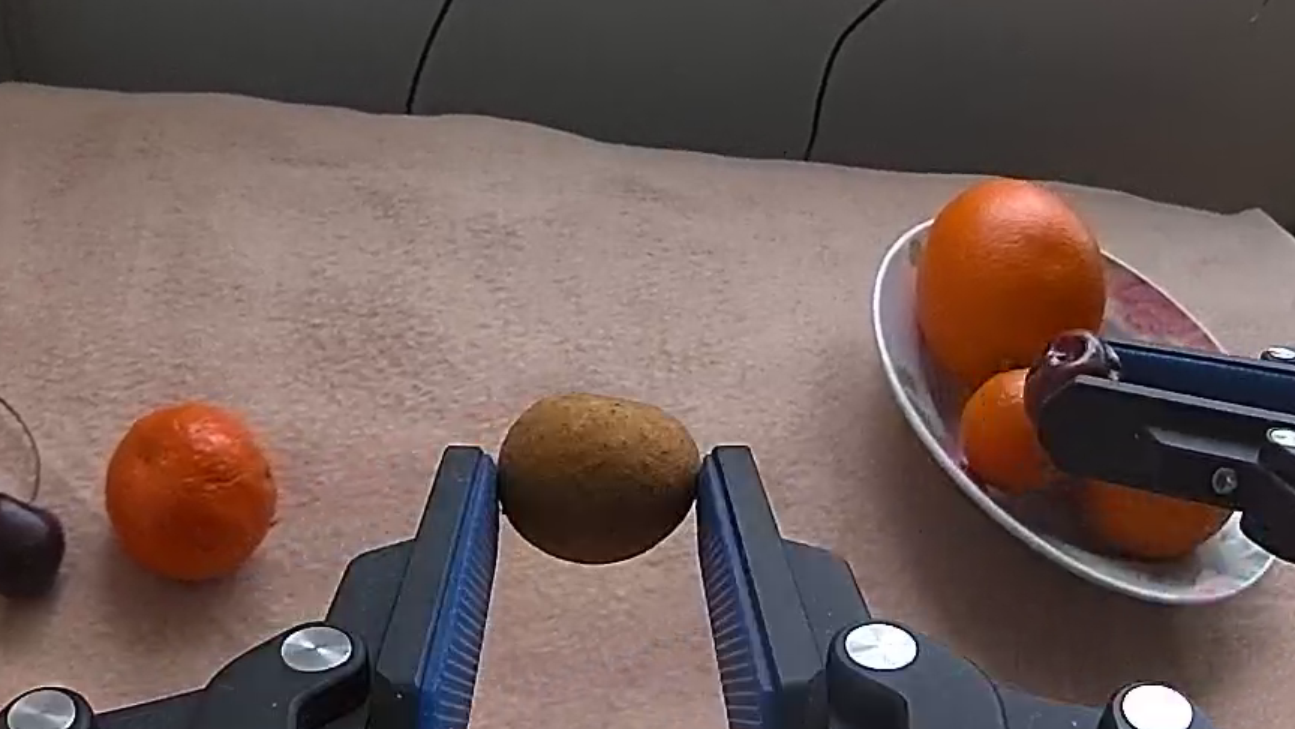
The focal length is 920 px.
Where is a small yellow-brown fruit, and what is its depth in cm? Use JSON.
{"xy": [595, 474], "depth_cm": 11.8}
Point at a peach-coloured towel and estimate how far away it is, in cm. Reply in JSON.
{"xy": [129, 245], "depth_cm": 26.4}
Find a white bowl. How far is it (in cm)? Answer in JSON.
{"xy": [1228, 563], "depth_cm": 23.2}
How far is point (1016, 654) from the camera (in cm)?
22.1
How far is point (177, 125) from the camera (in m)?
0.314
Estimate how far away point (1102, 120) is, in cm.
61.8
